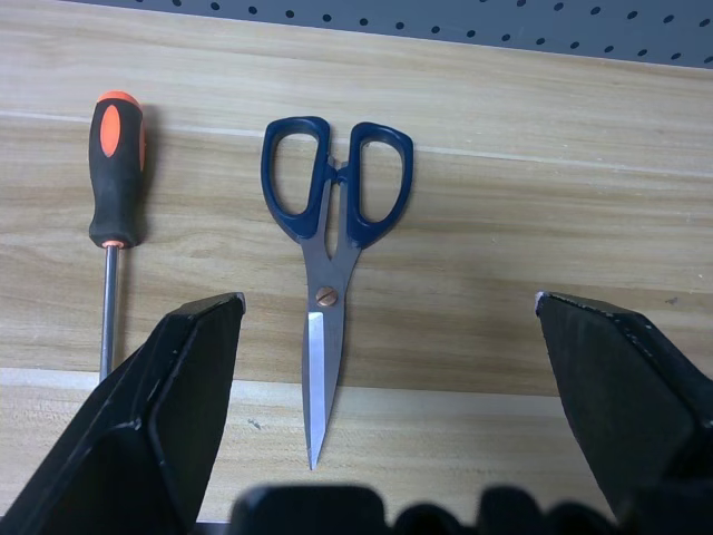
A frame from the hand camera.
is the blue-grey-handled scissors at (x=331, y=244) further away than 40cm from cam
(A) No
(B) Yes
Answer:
A
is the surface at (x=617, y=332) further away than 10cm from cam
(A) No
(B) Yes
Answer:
A
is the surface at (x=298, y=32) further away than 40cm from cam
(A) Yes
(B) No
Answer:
B
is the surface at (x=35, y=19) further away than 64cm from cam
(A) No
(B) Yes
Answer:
A
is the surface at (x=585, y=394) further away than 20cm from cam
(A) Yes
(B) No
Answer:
B
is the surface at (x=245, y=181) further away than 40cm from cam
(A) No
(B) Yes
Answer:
A
